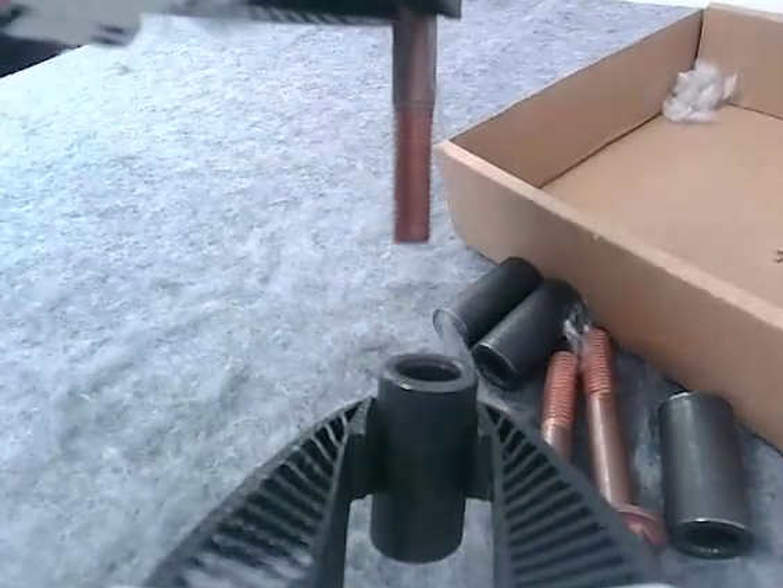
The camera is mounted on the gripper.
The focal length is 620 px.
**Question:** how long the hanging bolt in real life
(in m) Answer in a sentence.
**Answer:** Judging from the image, the hanging bolt is about 0.046 meters long.

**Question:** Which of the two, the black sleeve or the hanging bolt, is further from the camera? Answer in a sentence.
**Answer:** Ranking the black sleeve and the hanging bolt by depth, the farther comes out as the hanging bolt.

